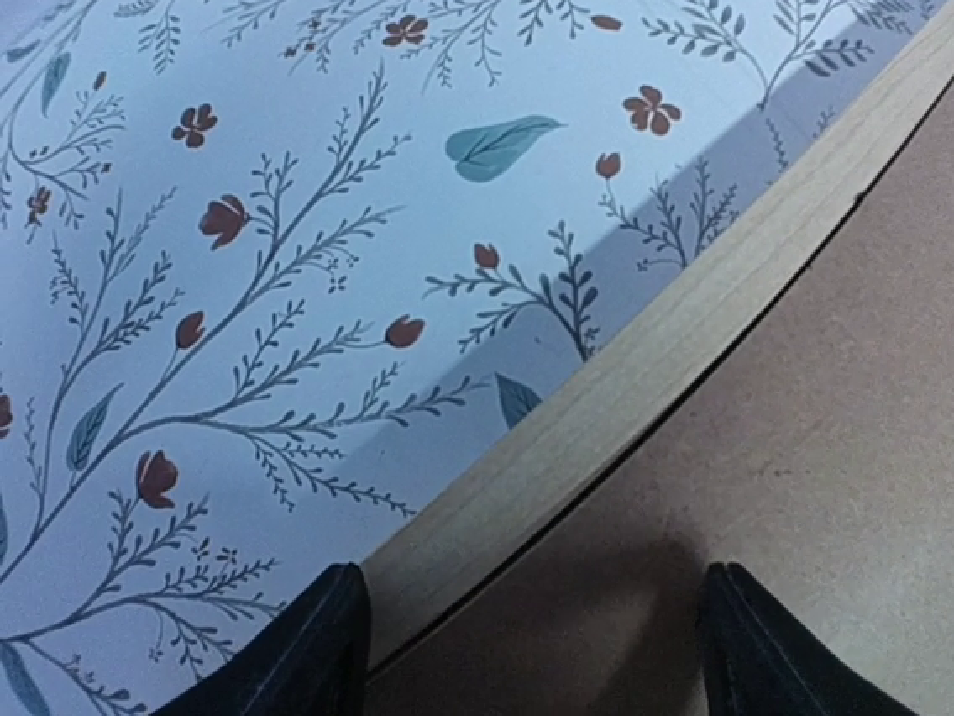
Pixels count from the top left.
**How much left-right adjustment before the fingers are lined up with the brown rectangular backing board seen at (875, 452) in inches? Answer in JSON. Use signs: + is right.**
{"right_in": 2.8}

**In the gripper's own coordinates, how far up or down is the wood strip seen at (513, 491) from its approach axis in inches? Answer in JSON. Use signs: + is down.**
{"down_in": -0.4}

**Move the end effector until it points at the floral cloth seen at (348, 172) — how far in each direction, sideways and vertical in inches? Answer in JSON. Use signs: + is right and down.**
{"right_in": -2.0, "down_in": -2.2}

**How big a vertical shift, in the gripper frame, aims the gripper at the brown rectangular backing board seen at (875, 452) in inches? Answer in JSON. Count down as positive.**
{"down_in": -0.6}

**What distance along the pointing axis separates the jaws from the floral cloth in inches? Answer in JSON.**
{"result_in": 3.5}

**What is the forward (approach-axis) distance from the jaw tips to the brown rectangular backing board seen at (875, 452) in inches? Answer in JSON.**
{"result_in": 0.7}

